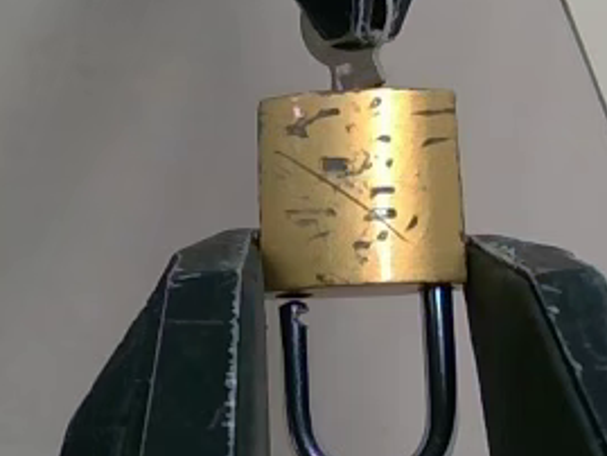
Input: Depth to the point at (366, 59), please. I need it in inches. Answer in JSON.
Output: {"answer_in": 4.5}
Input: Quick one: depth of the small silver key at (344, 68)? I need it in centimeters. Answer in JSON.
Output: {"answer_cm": 11.4}
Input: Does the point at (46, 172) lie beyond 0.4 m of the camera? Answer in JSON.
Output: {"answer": false}
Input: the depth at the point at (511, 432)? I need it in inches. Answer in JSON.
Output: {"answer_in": 3.3}
